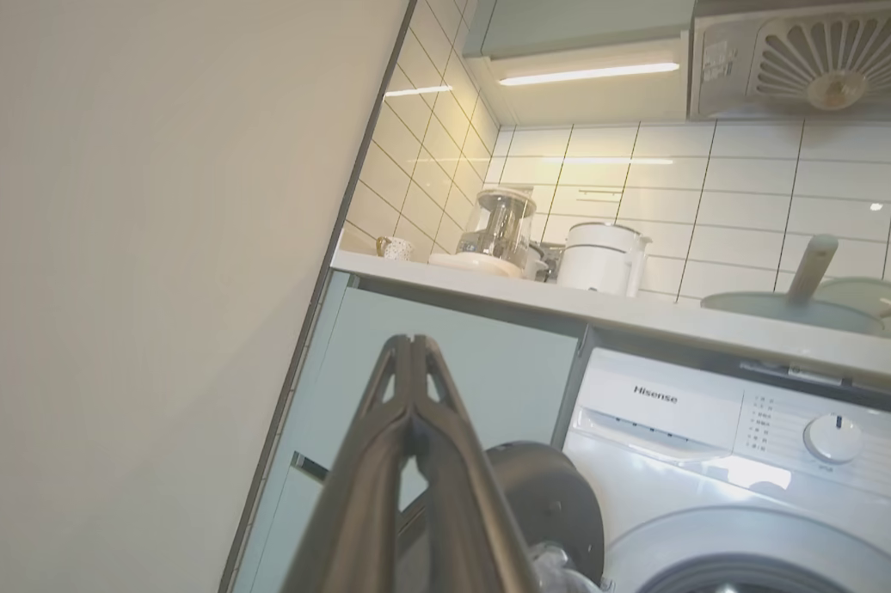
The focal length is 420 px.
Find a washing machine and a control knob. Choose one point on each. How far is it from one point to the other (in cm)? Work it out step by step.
Washing machine: pixel (786, 495), depth ≈ 46.7 cm
Control knob: pixel (832, 435), depth ≈ 46.7 cm
Gap across the image ≈ 8.9 cm
Depth gap = 46.7 − 46.7 = 0.0 cm
Distance = √(gap across the image² + depth gap²) = √(8.9² + 0.0²) = 8.9 cm
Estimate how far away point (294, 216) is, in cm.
85.2
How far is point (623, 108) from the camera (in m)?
1.09
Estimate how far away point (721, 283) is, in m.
0.94
